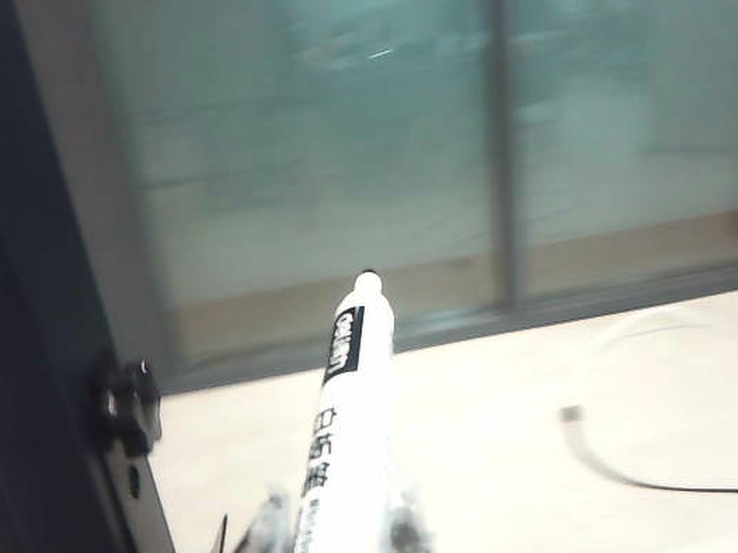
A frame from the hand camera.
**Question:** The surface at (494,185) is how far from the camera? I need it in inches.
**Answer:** 73.0 inches

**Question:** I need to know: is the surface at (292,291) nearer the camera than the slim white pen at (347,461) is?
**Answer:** no

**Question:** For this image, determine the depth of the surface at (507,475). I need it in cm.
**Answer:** 141.2 centimeters

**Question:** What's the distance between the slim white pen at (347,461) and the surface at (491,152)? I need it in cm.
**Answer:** 178.3 centimeters

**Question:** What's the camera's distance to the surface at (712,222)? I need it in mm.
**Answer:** 2024 millimeters

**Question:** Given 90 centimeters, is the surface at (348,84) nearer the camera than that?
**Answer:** no

